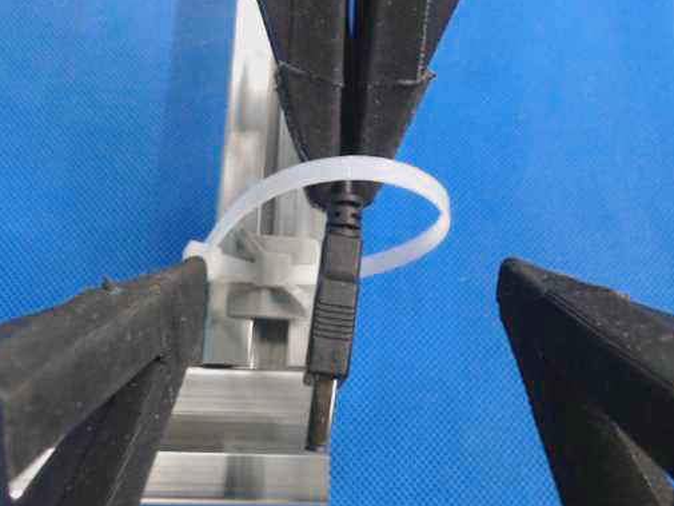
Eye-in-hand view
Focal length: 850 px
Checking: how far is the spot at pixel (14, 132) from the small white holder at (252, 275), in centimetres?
10.0cm
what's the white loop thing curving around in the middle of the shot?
It looks like a plastic zip tie that's been looped but not pulled tight.
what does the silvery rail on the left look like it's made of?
It looks like metal, probably aluminium.
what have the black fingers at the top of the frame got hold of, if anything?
a black cable connector
